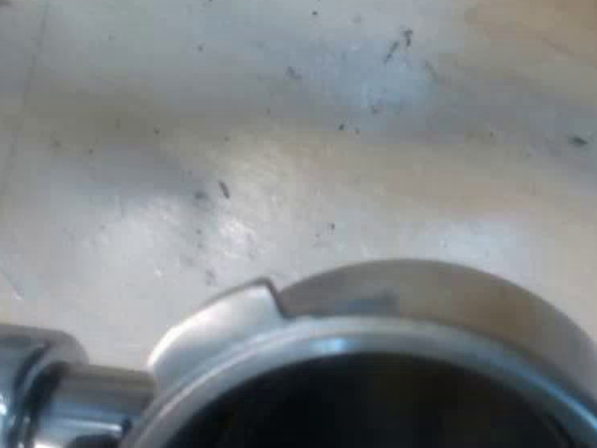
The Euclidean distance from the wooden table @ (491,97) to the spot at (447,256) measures 44 millimeters.
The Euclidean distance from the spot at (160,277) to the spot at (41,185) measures 42 millimeters.
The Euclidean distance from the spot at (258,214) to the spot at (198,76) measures 40 millimeters.
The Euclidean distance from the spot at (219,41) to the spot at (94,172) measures 52 millimeters.
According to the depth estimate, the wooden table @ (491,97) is 259 millimeters from the camera.
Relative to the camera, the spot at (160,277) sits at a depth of 288 millimeters.
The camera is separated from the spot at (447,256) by 269 millimeters.
